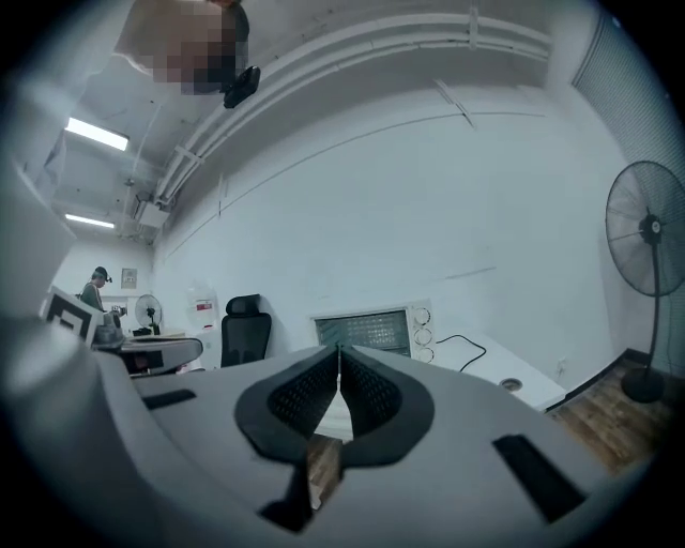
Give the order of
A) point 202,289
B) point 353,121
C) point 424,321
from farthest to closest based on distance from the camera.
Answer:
point 202,289
point 353,121
point 424,321

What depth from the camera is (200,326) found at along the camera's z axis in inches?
48.20

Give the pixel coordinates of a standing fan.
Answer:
(647, 229)

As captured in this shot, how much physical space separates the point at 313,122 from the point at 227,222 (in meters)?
1.304

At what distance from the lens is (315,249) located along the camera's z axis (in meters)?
1.030

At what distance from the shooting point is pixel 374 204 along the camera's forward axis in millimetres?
912

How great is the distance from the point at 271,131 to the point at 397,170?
5.146 feet

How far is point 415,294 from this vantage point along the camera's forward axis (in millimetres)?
797

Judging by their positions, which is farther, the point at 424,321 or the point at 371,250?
the point at 371,250

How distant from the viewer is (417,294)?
2.605 feet

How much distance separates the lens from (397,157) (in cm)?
87.7

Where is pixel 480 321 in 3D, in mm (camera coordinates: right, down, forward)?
(712, 268, 664)

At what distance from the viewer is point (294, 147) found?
47.39 inches

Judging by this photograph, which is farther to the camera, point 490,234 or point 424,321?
point 490,234

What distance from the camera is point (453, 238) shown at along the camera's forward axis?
746mm

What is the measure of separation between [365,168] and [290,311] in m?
1.089

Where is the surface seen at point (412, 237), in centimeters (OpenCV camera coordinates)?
(38.0, -17.9, 82.4)

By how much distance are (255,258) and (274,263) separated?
0.234 metres
